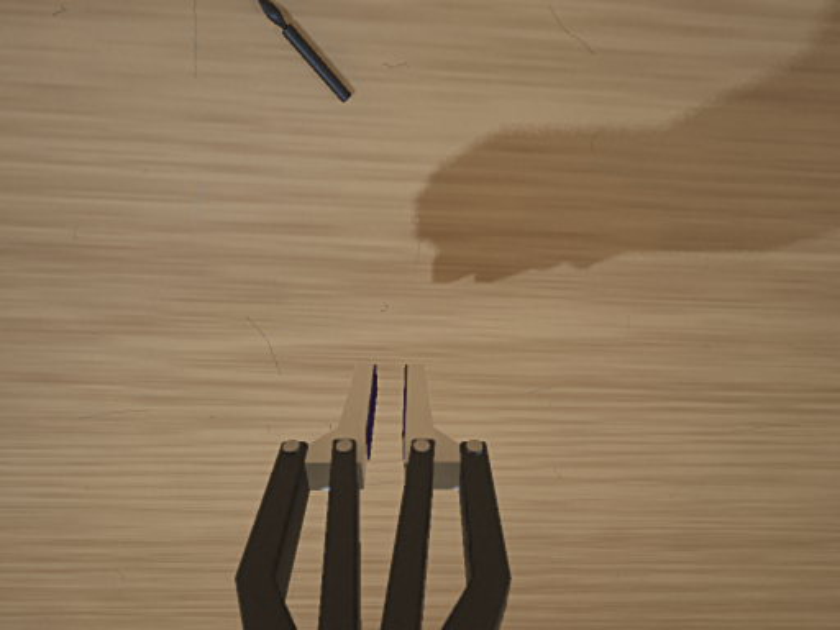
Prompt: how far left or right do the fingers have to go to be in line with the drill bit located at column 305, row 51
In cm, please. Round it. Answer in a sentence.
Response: The side-to-side move that centers the gripper on the drill bit located at column 305, row 51 is 3 centimetres to the left.

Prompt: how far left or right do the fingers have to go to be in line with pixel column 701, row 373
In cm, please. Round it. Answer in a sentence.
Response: The side-to-side move that centers the gripper on pixel column 701, row 373 is 16 centimetres to the right.

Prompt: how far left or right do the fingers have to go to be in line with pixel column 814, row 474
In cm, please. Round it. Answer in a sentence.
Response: The side-to-side move that centers the gripper on pixel column 814, row 474 is 27 centimetres to the right.

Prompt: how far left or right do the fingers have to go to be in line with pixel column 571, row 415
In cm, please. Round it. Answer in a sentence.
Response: The side-to-side move that centers the gripper on pixel column 571, row 415 is 10 centimetres to the right.

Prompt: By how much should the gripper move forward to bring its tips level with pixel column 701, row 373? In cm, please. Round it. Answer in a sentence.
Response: For the fingertips to be even with pixel column 701, row 373, the arm must advance 7 centimetres.

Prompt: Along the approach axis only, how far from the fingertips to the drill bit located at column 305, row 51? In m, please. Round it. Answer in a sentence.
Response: The fingertips would come level with the drill bit located at column 305, row 51 after a forward move of 0.05 metres.

